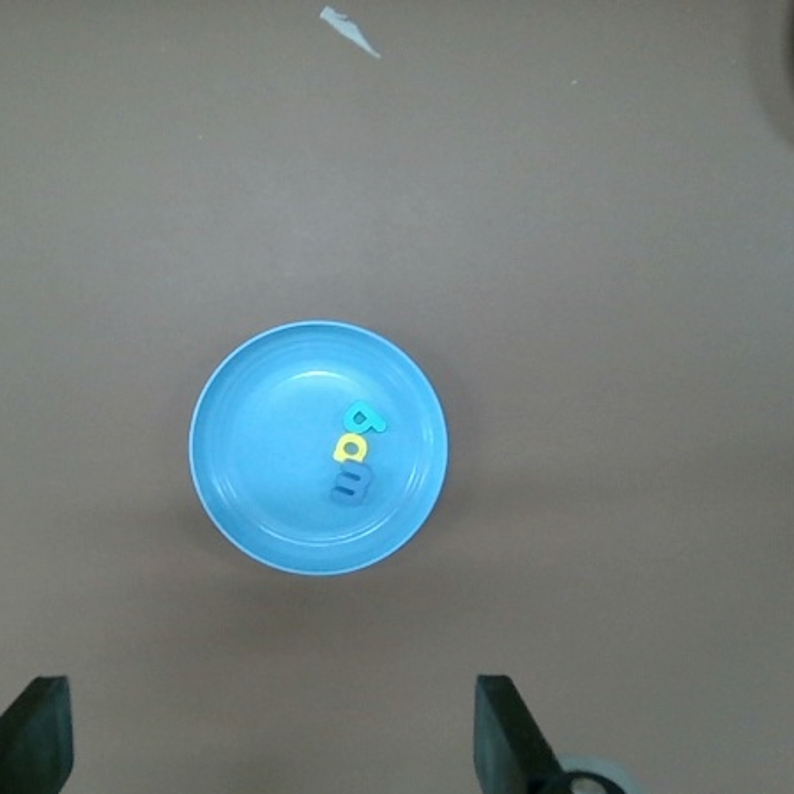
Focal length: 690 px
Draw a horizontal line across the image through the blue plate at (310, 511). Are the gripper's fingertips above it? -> no
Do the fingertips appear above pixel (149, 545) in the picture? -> no
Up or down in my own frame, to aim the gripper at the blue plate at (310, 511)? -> down
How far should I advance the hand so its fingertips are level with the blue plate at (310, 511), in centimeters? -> 38.4
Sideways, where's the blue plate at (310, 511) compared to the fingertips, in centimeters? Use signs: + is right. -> 0.3
